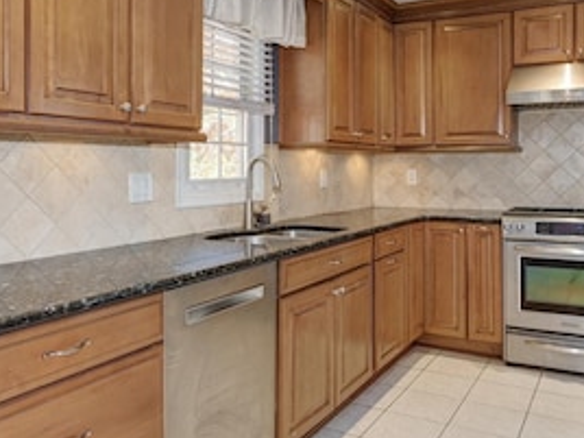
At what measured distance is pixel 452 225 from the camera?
12.9 feet

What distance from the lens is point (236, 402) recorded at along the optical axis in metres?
2.15

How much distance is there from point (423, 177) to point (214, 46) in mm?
2231

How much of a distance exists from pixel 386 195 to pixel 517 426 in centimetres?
218

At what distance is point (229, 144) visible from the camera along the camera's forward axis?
3139mm

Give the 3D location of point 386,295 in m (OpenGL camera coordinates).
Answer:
(0.57, -0.44, -3.45)

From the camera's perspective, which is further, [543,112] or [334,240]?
[543,112]

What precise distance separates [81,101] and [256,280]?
2.88 feet

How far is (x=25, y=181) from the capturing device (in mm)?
2042

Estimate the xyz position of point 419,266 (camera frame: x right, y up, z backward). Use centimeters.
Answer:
(88, -32, -397)

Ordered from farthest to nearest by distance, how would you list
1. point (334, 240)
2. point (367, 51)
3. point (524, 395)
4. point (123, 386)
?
point (367, 51)
point (524, 395)
point (334, 240)
point (123, 386)

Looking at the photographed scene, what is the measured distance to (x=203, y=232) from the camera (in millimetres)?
2839

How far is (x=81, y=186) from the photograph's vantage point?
224 centimetres

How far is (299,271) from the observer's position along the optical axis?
2.48 meters

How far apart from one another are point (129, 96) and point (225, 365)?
1.00 meters

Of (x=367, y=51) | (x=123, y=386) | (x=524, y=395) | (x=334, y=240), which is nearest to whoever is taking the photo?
(x=123, y=386)

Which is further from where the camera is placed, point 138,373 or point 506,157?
point 506,157

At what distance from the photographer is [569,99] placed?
357cm

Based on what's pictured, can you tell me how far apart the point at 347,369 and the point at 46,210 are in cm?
166

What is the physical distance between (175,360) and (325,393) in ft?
3.67

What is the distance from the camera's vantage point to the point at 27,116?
1.71m

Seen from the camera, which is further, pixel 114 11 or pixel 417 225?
pixel 417 225

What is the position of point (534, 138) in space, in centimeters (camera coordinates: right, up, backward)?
(175, 59, -409)
